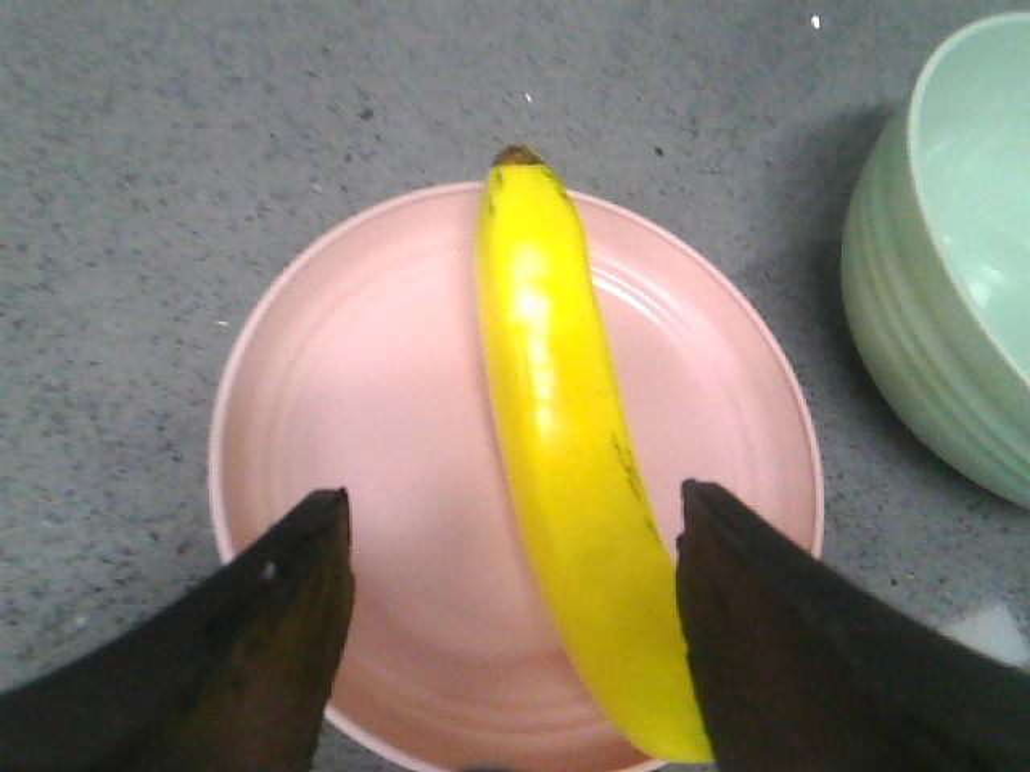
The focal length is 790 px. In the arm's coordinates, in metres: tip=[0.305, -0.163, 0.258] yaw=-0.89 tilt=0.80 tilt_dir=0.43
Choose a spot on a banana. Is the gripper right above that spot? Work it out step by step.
Banana: pixel (562, 467)
Going straight down, the gripper lands at: (383, 637)
Gap right in the picture: about 0.038 m
Gap up in the picture: about 0.042 m
Picture right, in the arm's axes = (cos(yaw), sin(yaw)) = (cos(-0.89), sin(-0.89)) = (0.629, -0.777)
Picture up, in the arm's axes = (-sin(yaw), cos(yaw)) = (0.777, 0.629)
Move = gap right * picture right + gap up * picture up = 0.038 * (0.629, -0.777) + 0.042 * (0.777, 0.629) = (0.057, -0.003) m
Goal = tip + move = (0.305, -0.163) + (0.057, -0.003) = (0.362, -0.166) m
Distance to move = sqrt(0.057^2 + (-0.003)^2) = 0.057 m
Lined up (within 0.02 m)? 0.057 >= 0.02, so no
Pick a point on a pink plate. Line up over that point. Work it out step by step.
Pink plate: pixel (337, 435)
Going straight down, the gripper lands at: (383, 637)
Gap right in the picture: about -0.020 m
Gap up in the picture: about 0.060 m
Picture right, in the arm's axes = (cos(yaw), sin(yaw)) = (cos(-0.89), sin(-0.89)) = (0.629, -0.777)
Picture up, in the arm's axes = (-sin(yaw), cos(yaw)) = (0.777, 0.629)
Move = gap right * picture right + gap up * picture up = -0.020 * (0.629, -0.777) + 0.060 * (0.777, 0.629) = (0.034, 0.053) m
Goal = tip + move = (0.305, -0.163) + (0.034, 0.053) = (0.339, -0.110) m
Distance to move = sqrt(0.034^2 + 0.053^2) = 0.063 m
Already lined up (within 0.02 m)? 0.063 >= 0.02, so no
